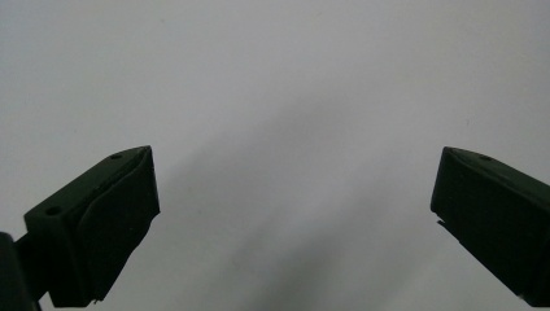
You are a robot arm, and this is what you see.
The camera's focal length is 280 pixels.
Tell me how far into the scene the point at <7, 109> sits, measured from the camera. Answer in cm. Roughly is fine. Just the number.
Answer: 17
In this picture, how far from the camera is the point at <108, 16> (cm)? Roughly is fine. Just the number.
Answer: 20
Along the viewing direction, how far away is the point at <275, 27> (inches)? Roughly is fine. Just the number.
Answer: 8
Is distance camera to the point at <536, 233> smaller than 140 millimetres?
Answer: yes
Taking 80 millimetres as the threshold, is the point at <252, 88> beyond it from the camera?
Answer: yes
